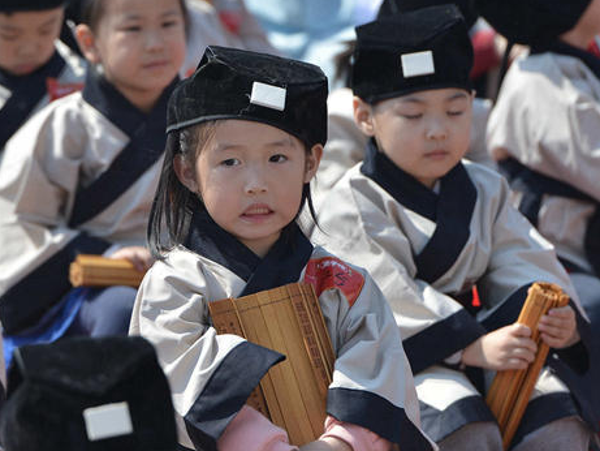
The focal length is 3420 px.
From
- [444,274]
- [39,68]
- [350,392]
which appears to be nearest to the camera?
[350,392]

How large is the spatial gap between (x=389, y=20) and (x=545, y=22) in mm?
1222

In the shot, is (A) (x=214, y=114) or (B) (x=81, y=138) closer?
(A) (x=214, y=114)

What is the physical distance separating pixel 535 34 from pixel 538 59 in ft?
0.22

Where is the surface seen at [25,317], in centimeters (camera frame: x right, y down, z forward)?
(-71, 24, 889)

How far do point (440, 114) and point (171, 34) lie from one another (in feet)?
4.48

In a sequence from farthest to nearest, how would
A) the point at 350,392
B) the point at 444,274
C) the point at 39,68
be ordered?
the point at 39,68, the point at 444,274, the point at 350,392

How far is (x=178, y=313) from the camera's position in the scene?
6.70 m

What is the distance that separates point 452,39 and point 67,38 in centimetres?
355

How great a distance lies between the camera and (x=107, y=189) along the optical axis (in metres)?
8.87

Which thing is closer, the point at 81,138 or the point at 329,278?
the point at 329,278

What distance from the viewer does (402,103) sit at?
7718 mm

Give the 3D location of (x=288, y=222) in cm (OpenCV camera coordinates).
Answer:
(-2, -1, 691)

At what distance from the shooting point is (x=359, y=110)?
7982 millimetres

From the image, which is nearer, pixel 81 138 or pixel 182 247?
pixel 182 247

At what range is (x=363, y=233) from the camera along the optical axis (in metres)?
7.75

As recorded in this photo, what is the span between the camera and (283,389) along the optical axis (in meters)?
6.78

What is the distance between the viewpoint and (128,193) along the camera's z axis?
29.2 ft

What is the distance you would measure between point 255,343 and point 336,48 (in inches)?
229

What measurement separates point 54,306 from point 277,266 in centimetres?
207

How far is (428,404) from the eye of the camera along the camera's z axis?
7475mm

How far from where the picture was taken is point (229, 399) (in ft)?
21.4

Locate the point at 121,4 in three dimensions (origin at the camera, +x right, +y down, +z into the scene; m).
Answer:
(-0.46, -0.57, 8.82)
